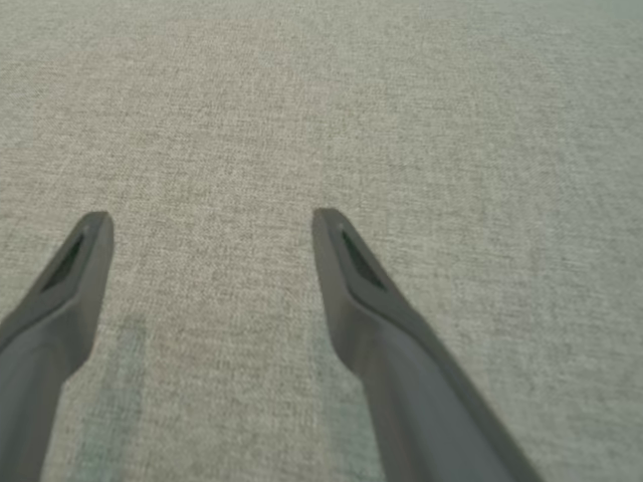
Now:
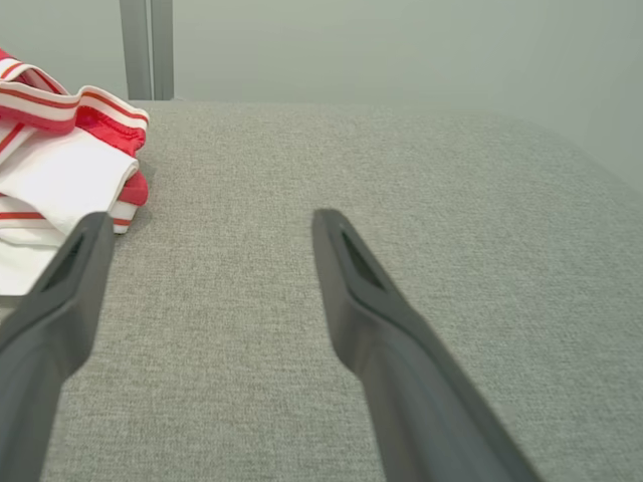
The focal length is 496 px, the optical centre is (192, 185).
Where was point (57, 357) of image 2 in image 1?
on the gripper
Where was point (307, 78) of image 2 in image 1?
out of view
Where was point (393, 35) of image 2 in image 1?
out of view
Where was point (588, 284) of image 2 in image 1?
out of view
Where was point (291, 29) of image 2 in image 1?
out of view
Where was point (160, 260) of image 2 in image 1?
hidden
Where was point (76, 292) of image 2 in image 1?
on the gripper
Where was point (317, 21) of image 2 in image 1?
out of view
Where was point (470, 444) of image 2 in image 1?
on the gripper
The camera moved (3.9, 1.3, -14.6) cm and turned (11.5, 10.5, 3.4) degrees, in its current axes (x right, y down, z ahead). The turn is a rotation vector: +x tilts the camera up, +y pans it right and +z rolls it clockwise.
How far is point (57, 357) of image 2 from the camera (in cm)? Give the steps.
Match in image 1: it moves with the camera, so can't triangulate
Depth by eye ≈ 7.7 cm
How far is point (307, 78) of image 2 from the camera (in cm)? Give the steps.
Match in image 1: out of view, so can't triangulate
Depth by eye ≈ 75.8 cm
